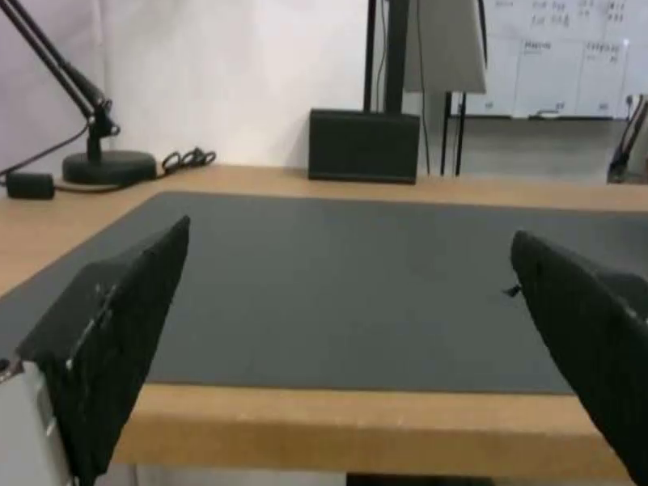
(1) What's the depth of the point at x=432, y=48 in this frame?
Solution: Around 188.6 centimeters
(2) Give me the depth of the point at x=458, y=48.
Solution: Around 179.0 centimeters
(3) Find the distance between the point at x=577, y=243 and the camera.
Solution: Around 44.2 centimeters
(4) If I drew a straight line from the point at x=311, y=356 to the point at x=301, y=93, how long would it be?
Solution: Around 63.3 centimeters
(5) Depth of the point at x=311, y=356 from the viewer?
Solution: Around 23.9 centimeters
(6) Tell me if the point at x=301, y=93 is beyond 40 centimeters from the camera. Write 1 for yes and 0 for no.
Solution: 1
